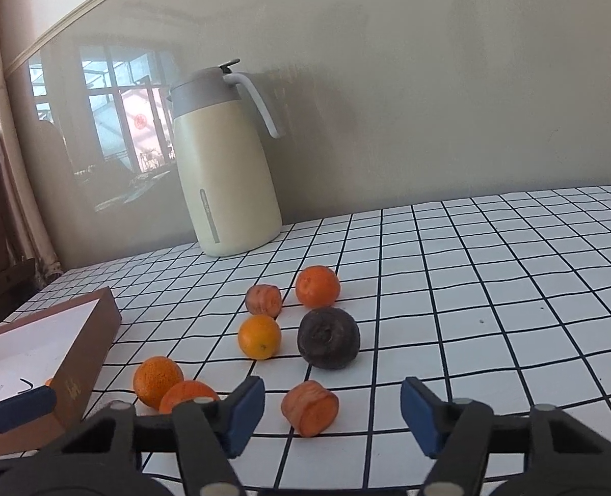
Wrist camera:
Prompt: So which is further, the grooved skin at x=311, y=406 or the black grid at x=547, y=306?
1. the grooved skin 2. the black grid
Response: 2.

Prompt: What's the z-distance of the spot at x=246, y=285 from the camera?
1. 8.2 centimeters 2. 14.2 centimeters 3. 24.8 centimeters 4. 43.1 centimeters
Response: 4.

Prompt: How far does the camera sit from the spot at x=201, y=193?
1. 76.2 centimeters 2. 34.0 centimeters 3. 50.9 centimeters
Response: 3.

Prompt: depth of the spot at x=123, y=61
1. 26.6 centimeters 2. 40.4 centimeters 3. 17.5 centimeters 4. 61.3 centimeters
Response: 4.

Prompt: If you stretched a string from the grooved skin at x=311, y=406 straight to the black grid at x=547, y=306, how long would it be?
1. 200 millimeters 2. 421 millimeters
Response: 1.

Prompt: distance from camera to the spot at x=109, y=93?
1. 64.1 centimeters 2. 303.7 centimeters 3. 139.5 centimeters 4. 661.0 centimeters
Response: 1.

